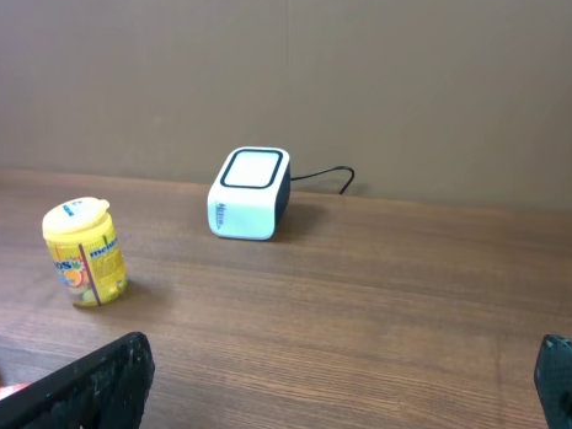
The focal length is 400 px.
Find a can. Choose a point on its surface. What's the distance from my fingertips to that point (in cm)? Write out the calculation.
Where the fingertips would meet: at (343, 352), depth ≈ 9.5 cm
Can: at (79, 231), depth ≈ 36.3 cm
Forward = object depth - fingertip depth = 36.3 - 9.5 = 26.8 cm
Right of the fingertips ≈ -24.3 cm
Down from the fingertips ≈ -1.1 cm
Straight-line distance = √(forward² + right² + down²) = √(26.8² + (-24.3)² + (-1.1)²) = 36.2 cm
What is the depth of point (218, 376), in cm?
32.1
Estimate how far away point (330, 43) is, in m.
0.573
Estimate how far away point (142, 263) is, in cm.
47.0
